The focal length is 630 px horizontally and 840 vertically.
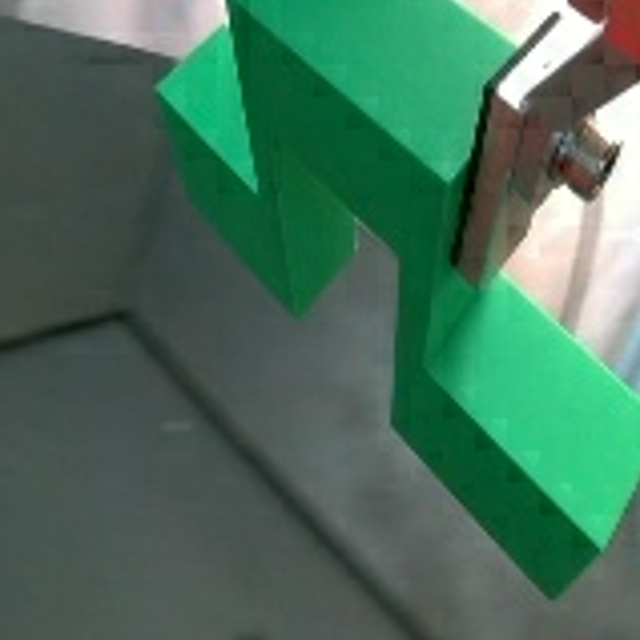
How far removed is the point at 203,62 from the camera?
190 millimetres

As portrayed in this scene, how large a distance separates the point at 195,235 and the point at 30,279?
16.2 cm

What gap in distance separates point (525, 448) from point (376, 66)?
71 mm

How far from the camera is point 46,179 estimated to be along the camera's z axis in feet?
1.797

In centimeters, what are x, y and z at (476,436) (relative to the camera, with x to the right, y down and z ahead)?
(3.6, 2.0, 14.6)

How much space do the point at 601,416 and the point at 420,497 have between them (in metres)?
0.401

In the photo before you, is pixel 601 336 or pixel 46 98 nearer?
pixel 46 98

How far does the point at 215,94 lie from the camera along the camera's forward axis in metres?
0.185

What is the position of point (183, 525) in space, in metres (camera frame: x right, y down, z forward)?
(-0.100, 0.112, 0.470)

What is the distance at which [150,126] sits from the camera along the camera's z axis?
66.1cm

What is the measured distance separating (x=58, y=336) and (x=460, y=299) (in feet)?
1.594

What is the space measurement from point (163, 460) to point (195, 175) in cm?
34.2

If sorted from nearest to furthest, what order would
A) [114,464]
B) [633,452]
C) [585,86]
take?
[585,86], [633,452], [114,464]

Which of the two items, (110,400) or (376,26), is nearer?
(376,26)

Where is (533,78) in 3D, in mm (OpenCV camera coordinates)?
(33, -28, 94)

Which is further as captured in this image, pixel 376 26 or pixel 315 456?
pixel 315 456

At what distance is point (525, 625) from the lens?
49.2cm

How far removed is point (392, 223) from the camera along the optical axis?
0.124m

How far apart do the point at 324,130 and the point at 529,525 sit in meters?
0.084

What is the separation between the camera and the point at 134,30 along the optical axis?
2.824 feet

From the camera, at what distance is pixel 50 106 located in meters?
0.554

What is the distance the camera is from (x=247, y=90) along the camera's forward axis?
0.141 metres

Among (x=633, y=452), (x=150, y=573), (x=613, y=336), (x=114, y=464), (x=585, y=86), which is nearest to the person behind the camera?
(x=585, y=86)
